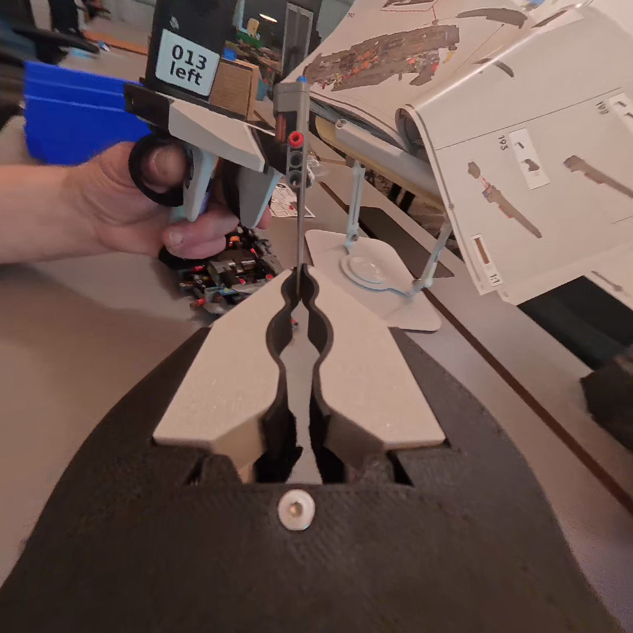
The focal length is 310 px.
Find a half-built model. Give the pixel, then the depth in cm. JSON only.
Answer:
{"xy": [229, 274], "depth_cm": 28.9}

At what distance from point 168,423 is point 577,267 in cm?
31.8

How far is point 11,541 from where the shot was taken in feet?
0.54

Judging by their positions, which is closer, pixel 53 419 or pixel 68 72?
pixel 53 419

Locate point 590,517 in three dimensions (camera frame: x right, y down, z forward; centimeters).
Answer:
(23.5, 17.1, 29.1)

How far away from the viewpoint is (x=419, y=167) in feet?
1.01

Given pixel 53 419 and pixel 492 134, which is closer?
pixel 53 419

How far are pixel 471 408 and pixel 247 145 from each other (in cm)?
12.8

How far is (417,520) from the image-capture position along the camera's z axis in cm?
5.2

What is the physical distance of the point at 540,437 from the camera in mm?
342

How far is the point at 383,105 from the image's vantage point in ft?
1.09

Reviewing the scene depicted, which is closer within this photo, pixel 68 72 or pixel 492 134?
pixel 492 134

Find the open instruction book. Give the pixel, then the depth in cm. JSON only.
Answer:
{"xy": [527, 111], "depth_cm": 27.3}

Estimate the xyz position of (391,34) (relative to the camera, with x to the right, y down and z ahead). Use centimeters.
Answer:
(9.1, -34.9, 36.0)

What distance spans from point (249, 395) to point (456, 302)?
482 mm

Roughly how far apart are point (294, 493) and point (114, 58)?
168.6 cm

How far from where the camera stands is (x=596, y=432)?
37.4cm

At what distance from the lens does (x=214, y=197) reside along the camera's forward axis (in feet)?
0.71

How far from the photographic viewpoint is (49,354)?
24.0 cm
